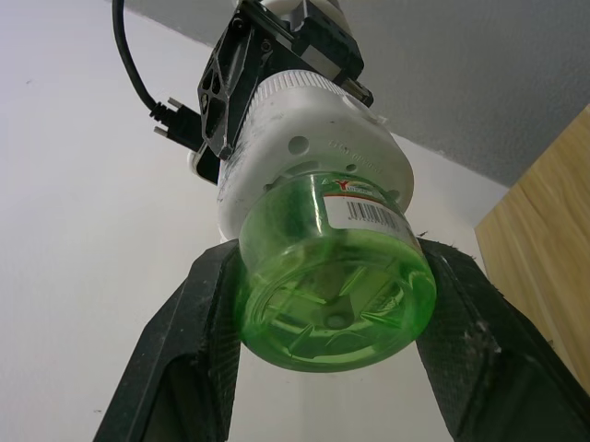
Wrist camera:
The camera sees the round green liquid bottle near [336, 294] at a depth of 74 mm.
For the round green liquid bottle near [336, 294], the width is 38 mm.
